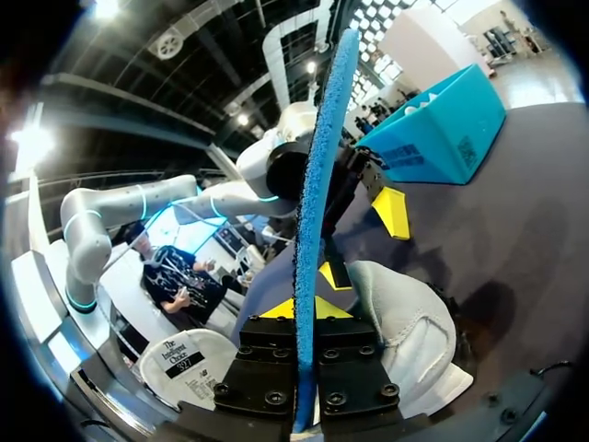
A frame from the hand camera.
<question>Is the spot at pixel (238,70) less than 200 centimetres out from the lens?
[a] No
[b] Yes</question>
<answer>[a]</answer>
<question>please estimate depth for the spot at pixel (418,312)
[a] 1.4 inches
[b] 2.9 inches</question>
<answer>[b]</answer>
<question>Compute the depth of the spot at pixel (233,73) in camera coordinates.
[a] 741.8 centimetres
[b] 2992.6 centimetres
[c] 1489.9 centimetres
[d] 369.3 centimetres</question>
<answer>[d]</answer>
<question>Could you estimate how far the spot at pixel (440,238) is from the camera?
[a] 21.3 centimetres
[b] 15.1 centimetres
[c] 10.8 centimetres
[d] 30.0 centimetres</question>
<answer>[a]</answer>
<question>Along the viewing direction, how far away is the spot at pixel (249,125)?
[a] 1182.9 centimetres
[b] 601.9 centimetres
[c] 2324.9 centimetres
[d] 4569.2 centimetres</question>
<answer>[b]</answer>
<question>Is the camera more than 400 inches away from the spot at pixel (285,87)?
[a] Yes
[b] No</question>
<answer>[b]</answer>
